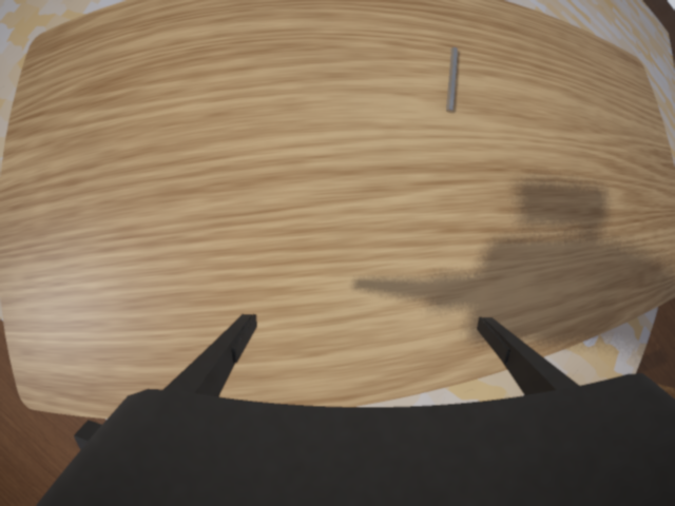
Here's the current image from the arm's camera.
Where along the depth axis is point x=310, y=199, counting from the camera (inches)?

6.7 in or so.

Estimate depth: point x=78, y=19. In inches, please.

Point x=78, y=19 sits about 5.9 in away.

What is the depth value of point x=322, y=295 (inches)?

About 6.7 in.

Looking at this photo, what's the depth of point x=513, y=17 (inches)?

7.9 in from the camera.

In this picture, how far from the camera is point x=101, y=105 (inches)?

Somewhere near 6.1 in.

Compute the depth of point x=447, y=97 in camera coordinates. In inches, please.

It's roughly 7.2 in from the lens.

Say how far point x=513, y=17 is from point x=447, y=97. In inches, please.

Roughly 5.2 in in a straight line.

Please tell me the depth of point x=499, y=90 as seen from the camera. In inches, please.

About 7.5 in.

